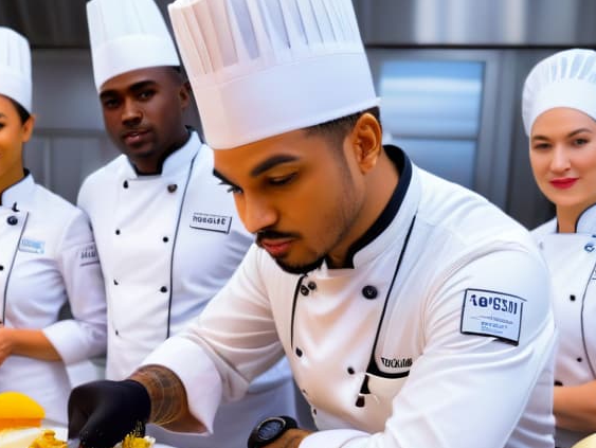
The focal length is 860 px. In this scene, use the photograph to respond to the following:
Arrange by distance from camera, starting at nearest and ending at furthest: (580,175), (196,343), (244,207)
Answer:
(244,207) → (196,343) → (580,175)

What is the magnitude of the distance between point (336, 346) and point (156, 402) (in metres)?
0.35

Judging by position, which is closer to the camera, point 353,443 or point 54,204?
point 353,443

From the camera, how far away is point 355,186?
4.72 feet

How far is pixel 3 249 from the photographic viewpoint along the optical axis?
7.97 ft

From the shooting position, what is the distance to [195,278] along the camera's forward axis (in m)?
2.46

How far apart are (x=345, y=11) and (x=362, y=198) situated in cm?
32

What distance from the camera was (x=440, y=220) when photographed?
159cm

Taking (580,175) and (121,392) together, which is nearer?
(121,392)

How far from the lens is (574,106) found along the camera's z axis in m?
2.43

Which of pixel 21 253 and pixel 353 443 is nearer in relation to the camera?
pixel 353 443

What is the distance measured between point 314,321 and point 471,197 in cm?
37

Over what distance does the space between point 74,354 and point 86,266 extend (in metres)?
0.28

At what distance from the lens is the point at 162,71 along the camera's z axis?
7.95ft

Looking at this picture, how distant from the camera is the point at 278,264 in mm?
1419

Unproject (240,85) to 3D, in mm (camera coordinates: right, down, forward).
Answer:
(-92, -220, 1384)

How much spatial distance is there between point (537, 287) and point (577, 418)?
87 centimetres

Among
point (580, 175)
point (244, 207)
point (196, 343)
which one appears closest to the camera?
point (244, 207)

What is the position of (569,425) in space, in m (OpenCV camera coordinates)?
(0.70, 0.52, 2.27)

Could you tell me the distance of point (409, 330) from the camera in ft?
5.13

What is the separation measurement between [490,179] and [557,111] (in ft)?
4.45

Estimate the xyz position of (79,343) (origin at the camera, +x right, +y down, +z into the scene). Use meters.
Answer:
(-0.63, 0.35, 2.42)

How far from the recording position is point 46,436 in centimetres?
138
